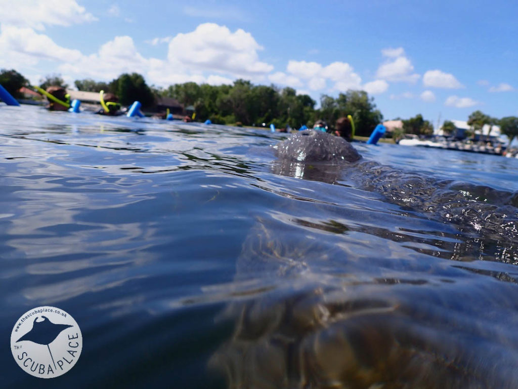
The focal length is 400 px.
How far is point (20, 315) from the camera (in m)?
1.047
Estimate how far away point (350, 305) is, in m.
1.062
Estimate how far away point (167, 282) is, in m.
1.081
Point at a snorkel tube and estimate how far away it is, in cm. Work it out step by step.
Pixel: (51, 97)
Endpoints: (33, 86), (69, 107)
Size in pixels = sqrt((69 - 33)**2 + (107 - 86)**2) = 42 px
Actual size ~ 38.0 cm
Distance from the camera = focal length * actual size / size in pixels = 400 * 38.0 / 42 = 361.9 cm
